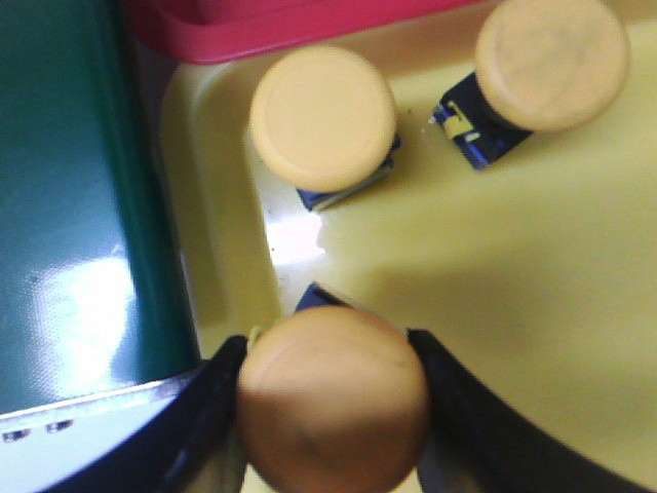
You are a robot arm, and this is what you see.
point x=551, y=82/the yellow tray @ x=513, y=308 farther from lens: The yellow tray @ x=513, y=308.
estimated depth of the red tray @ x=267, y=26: 18.0 centimeters.
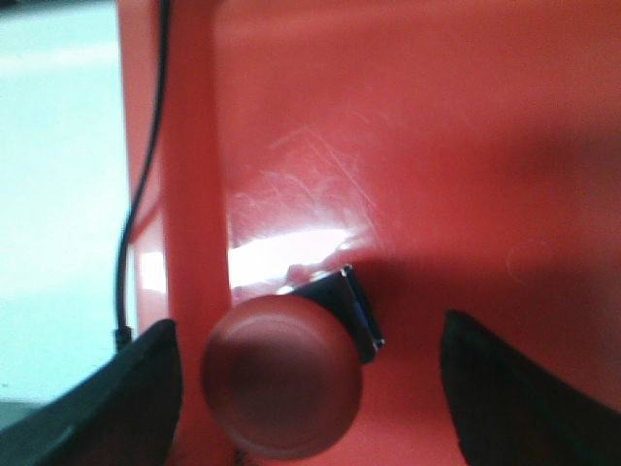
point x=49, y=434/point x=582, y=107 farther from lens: Point x=582, y=107.
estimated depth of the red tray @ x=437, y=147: 17.8 centimeters.
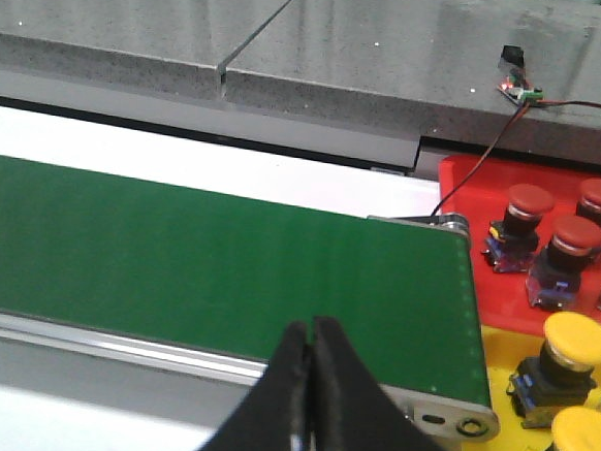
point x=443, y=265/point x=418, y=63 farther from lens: Point x=418, y=63.
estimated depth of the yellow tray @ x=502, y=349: 36.3 centimeters.
